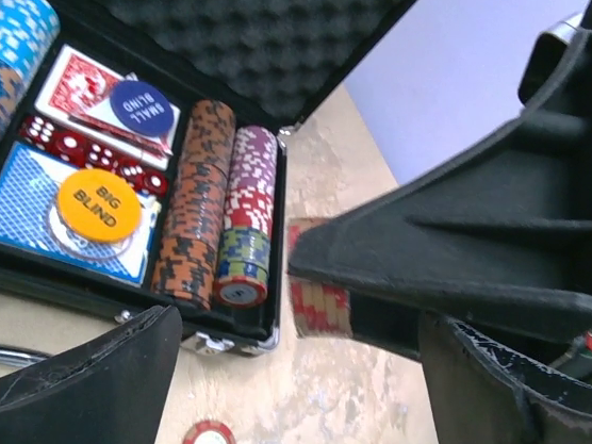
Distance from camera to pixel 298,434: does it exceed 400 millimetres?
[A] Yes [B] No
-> B
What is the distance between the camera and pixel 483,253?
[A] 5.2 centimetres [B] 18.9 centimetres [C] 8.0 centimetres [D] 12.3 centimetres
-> D
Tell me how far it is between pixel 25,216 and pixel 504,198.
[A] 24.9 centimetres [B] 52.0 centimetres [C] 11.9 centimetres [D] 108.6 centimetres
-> A
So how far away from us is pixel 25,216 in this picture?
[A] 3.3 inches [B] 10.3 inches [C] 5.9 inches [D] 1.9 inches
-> B
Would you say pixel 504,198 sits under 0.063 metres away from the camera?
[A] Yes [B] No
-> B
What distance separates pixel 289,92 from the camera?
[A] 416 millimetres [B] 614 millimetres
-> A
